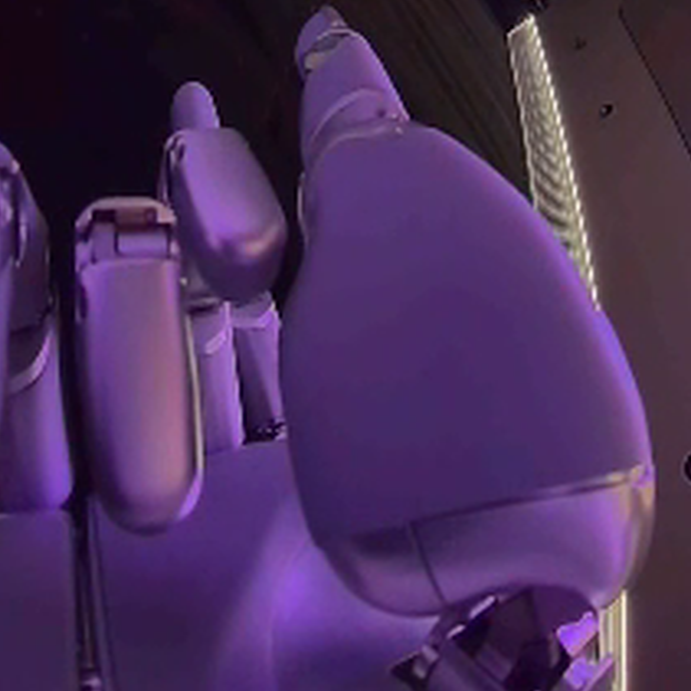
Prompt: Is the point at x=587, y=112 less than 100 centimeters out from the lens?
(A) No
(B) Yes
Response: (A) No

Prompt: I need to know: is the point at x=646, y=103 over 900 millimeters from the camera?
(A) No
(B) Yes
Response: (B) Yes

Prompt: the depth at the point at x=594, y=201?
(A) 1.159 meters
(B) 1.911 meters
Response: (B) 1.911 meters

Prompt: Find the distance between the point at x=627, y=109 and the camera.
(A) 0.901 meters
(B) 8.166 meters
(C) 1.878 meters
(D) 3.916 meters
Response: (C) 1.878 meters

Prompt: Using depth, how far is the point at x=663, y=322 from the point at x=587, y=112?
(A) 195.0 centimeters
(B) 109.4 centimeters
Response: (B) 109.4 centimeters

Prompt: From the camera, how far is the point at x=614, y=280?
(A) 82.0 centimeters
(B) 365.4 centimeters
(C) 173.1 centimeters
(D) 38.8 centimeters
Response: (C) 173.1 centimeters

